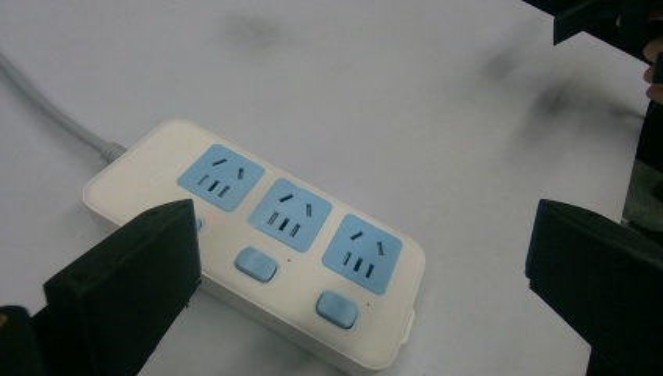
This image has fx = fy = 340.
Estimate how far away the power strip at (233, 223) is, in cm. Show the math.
True span ≈ 16.7 cm
Endpoints: (119, 159), (411, 324)
Apparent span = √((411 − 119)² + (324 − 159)²) = 335 px
Depth = focal length × true span ÷ apparent span = 340 × 16.7 ÷ 335 = 16.9 cm
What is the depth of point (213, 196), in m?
0.17
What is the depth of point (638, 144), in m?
0.34
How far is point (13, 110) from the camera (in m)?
0.21
